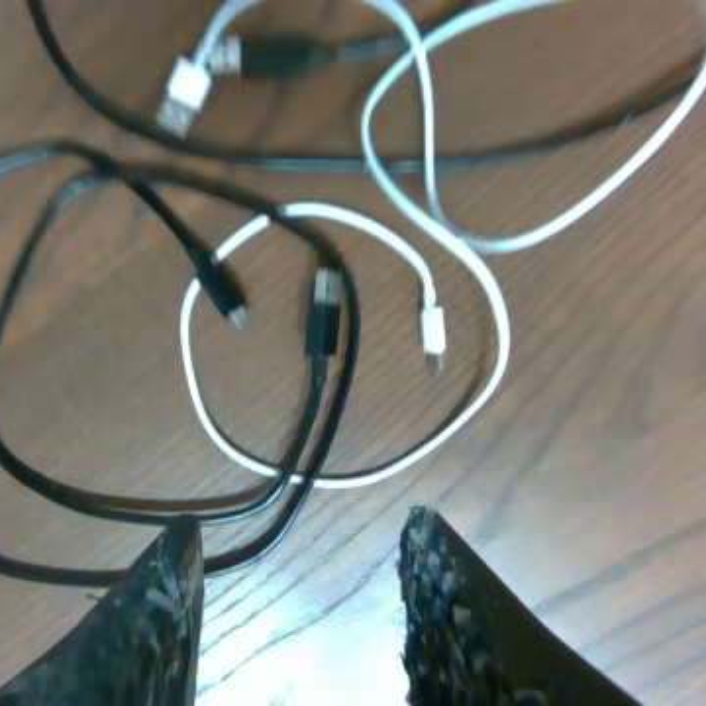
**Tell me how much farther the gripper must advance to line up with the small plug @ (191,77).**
about 20.1 cm

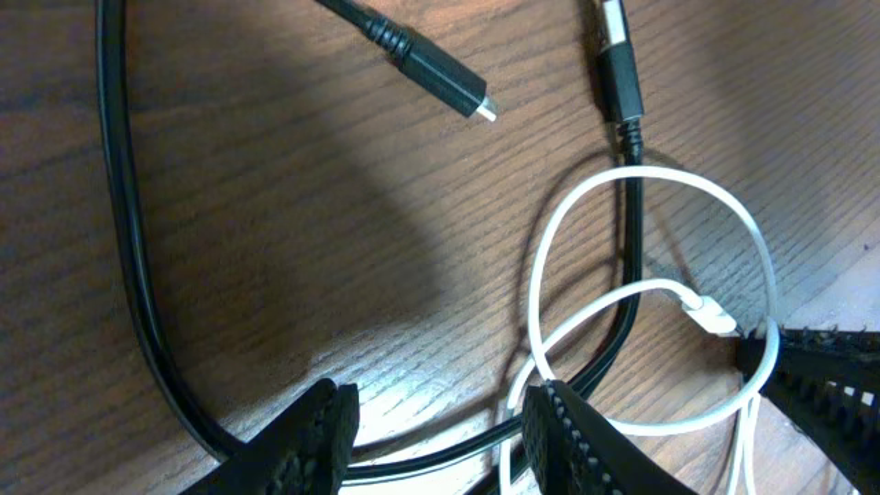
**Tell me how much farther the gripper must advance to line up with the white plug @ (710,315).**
about 6.6 cm

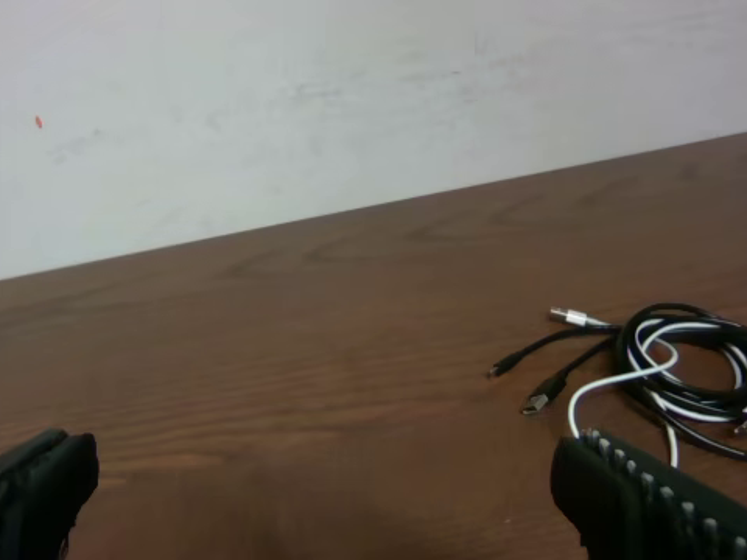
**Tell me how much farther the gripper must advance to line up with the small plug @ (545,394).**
about 18.1 cm

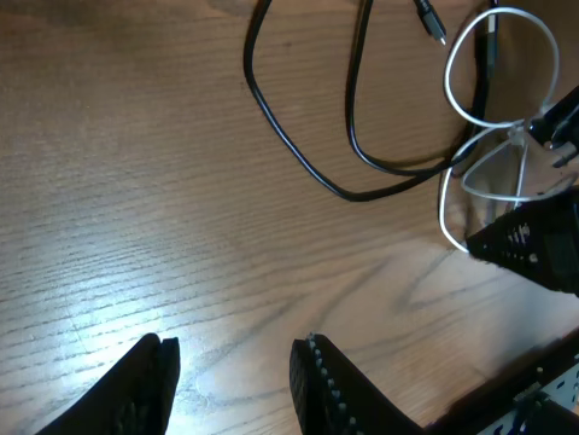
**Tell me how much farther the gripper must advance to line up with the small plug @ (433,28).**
about 22.8 cm

